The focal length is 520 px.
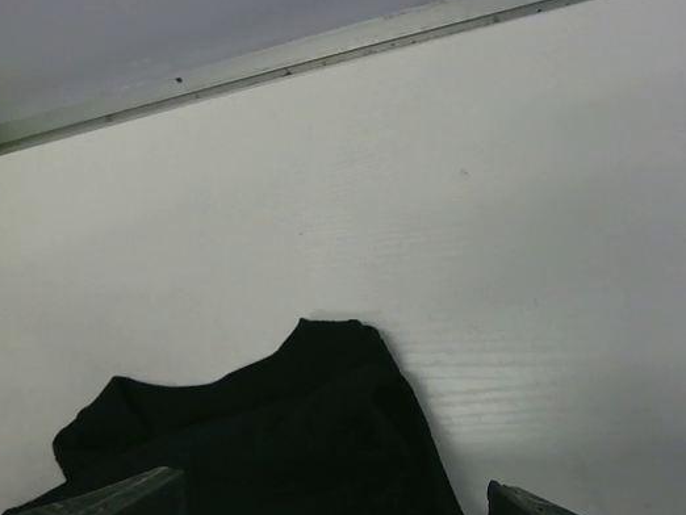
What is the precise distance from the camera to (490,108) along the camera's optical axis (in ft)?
0.970

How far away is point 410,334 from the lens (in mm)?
278

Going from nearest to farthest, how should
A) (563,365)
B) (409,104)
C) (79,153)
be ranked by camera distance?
(563,365) < (409,104) < (79,153)

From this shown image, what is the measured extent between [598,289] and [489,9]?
0.624 feet

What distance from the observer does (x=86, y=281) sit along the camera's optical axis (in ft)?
1.167

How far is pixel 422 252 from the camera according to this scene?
11.32 inches

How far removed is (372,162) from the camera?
1.018ft

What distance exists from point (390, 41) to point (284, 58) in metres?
0.080

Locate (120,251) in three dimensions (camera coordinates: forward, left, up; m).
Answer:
(0.354, 0.154, 0.004)

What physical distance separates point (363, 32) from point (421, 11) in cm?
4.2

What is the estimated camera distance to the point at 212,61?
0.393 metres

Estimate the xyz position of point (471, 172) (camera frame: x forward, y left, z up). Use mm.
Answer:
(289, -72, 47)

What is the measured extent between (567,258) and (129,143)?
1.013ft

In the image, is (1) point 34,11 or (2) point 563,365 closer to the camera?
(2) point 563,365

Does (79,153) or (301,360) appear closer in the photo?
(301,360)

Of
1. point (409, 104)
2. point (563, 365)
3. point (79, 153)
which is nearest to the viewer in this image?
point (563, 365)

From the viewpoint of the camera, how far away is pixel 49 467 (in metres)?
0.321

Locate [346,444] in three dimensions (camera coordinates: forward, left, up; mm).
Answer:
(263, -2, -95)

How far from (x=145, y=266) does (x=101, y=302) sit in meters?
0.040

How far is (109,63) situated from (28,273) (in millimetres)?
177

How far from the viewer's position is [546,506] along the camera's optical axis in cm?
10.7

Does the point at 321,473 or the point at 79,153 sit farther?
the point at 79,153

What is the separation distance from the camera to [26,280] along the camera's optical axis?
371 mm
